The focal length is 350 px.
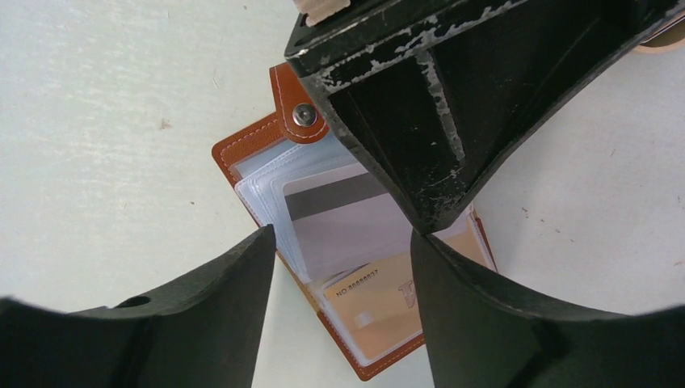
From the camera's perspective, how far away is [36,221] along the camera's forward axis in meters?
0.15

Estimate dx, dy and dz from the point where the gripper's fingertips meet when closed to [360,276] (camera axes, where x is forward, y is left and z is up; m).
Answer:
(0.031, -0.009, -0.026)

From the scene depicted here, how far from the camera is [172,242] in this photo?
0.16 meters

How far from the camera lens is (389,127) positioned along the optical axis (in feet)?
0.29

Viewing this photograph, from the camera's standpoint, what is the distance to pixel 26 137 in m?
0.14

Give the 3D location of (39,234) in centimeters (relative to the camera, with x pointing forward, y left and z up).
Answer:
(15.0, 13.3, -1.8)

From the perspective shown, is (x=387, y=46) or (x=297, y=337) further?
(x=297, y=337)

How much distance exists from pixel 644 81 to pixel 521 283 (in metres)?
0.14

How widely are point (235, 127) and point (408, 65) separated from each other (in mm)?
101

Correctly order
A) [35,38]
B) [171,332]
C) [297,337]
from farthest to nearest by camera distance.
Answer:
[297,337] → [35,38] → [171,332]

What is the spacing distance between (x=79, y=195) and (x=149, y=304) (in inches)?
4.37

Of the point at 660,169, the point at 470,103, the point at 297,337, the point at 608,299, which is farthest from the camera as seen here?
the point at 608,299

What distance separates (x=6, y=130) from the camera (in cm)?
13.7

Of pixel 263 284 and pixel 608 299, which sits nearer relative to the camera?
pixel 263 284

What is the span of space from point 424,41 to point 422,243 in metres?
0.08

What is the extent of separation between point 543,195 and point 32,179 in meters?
0.26

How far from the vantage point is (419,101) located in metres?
0.08

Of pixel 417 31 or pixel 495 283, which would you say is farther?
pixel 495 283

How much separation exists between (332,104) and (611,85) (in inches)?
8.00

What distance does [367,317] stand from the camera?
0.19 metres

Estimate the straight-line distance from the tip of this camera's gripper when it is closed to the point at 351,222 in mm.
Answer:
21

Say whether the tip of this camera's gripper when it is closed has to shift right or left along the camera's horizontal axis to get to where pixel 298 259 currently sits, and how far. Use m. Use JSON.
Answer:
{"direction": "left", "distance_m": 0.021}

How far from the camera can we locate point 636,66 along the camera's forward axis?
19.8 cm

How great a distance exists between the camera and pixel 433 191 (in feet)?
0.36

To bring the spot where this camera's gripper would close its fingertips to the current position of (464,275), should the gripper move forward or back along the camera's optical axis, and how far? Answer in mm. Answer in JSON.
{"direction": "back", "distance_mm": 58}

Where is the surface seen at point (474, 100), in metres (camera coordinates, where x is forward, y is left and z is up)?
(0.086, -0.032, 0.023)

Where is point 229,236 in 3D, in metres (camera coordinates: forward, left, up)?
(0.169, 0.057, -0.020)
